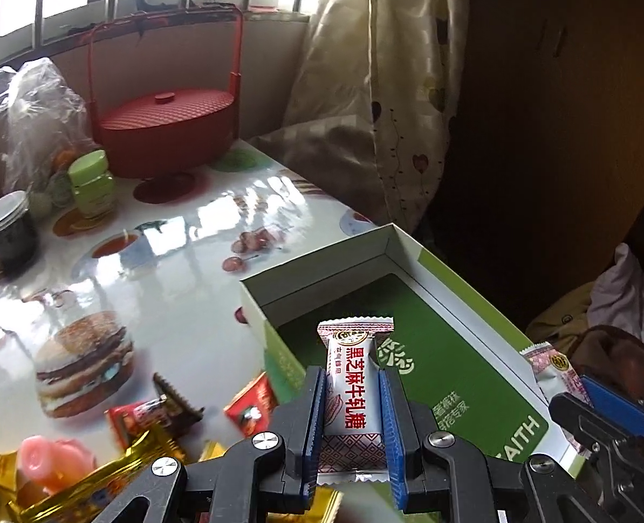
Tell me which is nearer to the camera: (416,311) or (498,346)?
(498,346)

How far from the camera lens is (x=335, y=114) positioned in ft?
2.214

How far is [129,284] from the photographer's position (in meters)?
0.250

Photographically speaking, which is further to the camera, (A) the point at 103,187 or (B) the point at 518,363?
(A) the point at 103,187

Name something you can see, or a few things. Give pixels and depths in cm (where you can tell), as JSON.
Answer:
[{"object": "red lidded basket", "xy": [162, 125], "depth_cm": 35.3}, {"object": "printed glossy tablecloth", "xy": [178, 275], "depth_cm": 26.3}, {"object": "open green box", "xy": [426, 308], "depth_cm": 26.2}, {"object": "white nougat candy", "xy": [354, 393], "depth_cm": 10.7}, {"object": "plastic bag", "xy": [32, 113]}, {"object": "dark jar", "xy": [11, 232]}]

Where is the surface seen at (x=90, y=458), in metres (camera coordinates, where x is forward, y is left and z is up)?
(0.139, 0.147, -0.114)

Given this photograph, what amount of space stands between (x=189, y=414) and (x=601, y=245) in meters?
0.947

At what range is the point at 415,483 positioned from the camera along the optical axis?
0.203 feet

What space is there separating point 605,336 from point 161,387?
841mm

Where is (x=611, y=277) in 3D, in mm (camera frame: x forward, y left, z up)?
(618, -749, -20)

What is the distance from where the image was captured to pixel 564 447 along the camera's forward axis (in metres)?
0.166

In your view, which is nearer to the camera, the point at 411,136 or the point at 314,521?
the point at 314,521

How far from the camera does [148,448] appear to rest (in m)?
0.144

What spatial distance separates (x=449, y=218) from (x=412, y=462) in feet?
3.189

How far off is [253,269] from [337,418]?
0.194 meters

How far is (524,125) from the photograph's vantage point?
68.0 centimetres

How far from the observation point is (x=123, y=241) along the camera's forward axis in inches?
11.37

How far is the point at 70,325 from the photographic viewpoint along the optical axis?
209mm
